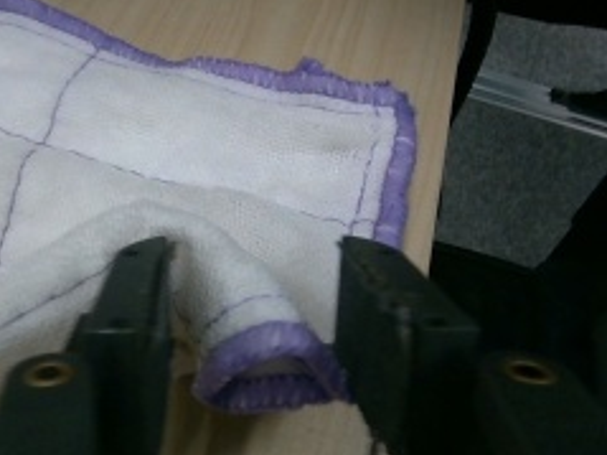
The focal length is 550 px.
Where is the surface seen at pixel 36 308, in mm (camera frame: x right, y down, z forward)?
(-48, 15, 92)

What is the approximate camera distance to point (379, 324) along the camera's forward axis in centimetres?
7.8

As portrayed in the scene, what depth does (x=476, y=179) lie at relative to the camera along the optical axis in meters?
1.07

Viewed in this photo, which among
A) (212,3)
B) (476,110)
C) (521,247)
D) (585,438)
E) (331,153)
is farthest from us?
(476,110)

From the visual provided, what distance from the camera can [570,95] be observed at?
124.5cm

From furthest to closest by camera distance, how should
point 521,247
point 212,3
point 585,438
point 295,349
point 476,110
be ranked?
point 476,110 > point 521,247 > point 212,3 > point 295,349 > point 585,438

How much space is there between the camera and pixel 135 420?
2.61 inches

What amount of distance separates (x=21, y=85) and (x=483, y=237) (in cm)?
94.5

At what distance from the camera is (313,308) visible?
111 millimetres

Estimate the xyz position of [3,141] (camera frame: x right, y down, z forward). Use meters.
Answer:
(-0.074, -0.022, 0.127)

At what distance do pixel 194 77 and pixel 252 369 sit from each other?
0.326 feet

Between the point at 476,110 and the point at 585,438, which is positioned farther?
the point at 476,110

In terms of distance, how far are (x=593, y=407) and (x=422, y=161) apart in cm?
12.0

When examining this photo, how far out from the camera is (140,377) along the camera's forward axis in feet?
0.22

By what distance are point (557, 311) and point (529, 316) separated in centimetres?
1.2

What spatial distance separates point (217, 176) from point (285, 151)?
0.066 ft

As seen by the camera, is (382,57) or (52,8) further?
(382,57)

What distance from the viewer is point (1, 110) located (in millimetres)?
134

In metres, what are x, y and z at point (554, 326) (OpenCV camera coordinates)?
(0.112, 0.045, 0.271)

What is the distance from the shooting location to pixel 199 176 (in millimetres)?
131

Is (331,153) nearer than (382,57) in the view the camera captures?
Yes

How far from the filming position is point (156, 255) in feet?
0.29

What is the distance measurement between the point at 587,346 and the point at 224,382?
0.732 feet
